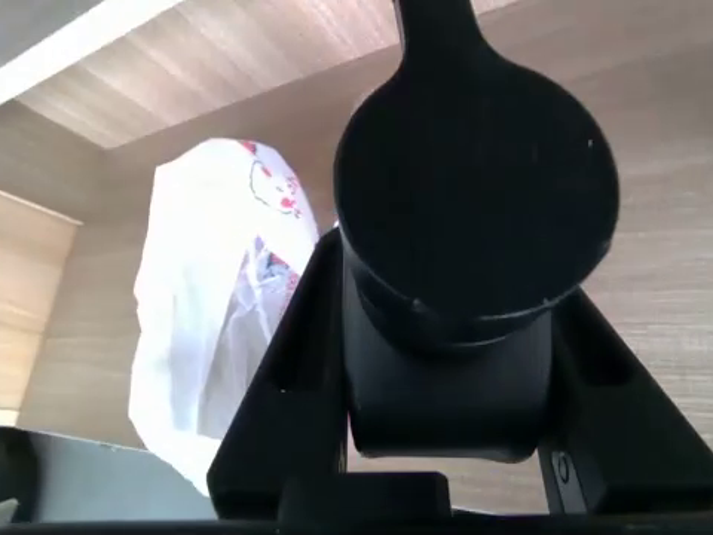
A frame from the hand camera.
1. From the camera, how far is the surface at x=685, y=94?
~373 millimetres
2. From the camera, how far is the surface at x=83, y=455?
~1871 millimetres
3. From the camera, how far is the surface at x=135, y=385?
~509 millimetres
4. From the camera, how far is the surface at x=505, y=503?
~339 millimetres
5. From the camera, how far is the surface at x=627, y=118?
~392 millimetres
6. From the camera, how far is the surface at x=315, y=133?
~598 millimetres
